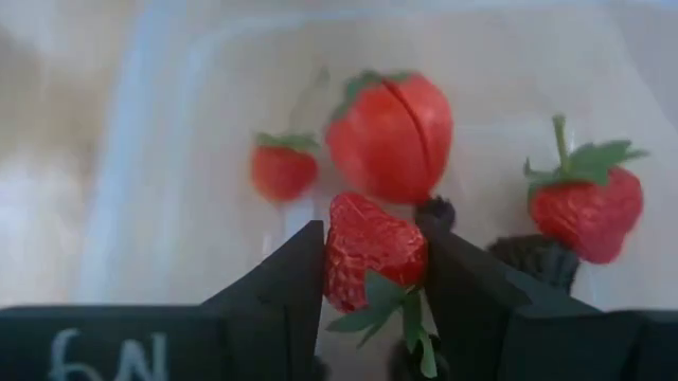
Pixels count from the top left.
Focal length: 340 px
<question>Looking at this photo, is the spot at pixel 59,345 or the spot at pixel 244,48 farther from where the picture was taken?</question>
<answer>the spot at pixel 244,48</answer>
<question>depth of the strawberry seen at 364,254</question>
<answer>92 mm</answer>
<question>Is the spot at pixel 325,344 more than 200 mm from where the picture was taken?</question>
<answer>no</answer>
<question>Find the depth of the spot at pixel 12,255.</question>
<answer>143 mm</answer>
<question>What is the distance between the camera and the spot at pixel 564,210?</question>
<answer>109 mm</answer>
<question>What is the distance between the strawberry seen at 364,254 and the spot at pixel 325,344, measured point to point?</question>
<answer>51 mm</answer>
